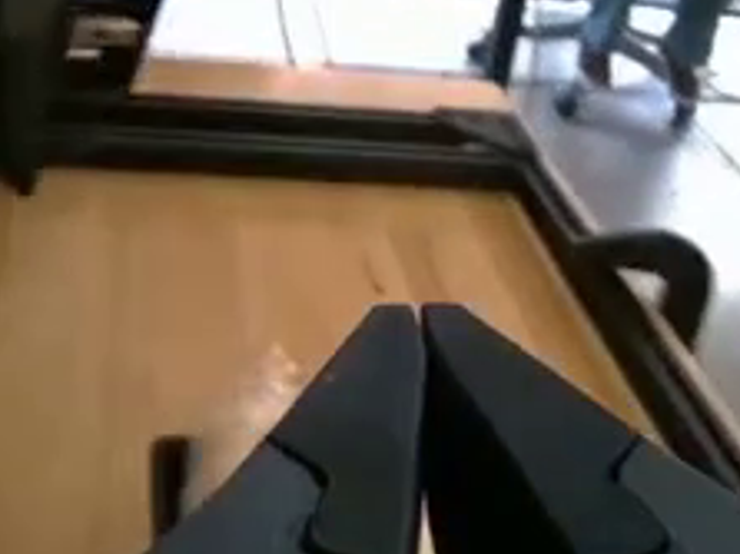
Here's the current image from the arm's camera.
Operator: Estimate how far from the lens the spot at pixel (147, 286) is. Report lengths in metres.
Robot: 0.549 m
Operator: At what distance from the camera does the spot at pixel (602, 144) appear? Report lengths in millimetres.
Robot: 2958 mm
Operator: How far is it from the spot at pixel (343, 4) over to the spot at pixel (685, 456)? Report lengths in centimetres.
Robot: 314.7 cm
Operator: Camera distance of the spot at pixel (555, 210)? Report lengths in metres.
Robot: 0.661 m
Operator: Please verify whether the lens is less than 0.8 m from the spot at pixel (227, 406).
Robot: Yes
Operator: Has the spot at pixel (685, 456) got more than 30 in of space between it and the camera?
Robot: No
